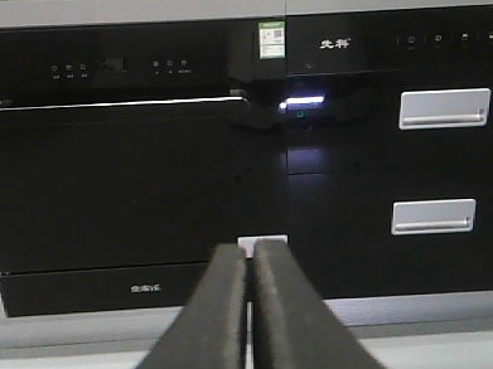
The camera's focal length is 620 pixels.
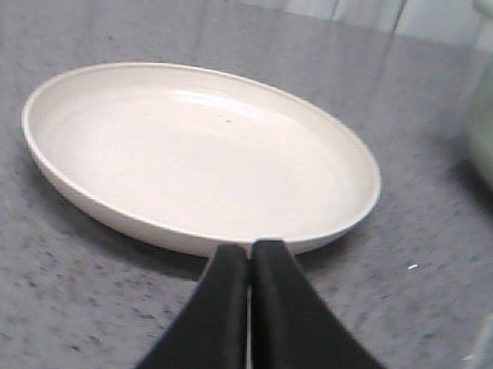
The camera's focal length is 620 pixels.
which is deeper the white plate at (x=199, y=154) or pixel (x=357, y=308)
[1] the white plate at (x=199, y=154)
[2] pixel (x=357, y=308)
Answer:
[1] the white plate at (x=199, y=154)
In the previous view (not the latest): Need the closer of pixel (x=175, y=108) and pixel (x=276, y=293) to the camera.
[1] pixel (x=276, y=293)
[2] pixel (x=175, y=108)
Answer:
[1] pixel (x=276, y=293)
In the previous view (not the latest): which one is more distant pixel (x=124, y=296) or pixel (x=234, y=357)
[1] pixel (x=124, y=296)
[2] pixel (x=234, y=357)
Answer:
[1] pixel (x=124, y=296)
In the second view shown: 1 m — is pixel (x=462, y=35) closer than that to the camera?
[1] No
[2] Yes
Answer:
[2] Yes
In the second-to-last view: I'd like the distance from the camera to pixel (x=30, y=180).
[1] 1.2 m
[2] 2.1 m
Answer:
[1] 1.2 m
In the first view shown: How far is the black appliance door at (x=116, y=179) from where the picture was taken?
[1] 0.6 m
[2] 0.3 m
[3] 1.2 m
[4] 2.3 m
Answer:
[3] 1.2 m
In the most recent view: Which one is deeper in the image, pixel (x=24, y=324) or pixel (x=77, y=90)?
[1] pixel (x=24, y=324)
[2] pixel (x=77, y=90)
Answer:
[2] pixel (x=77, y=90)
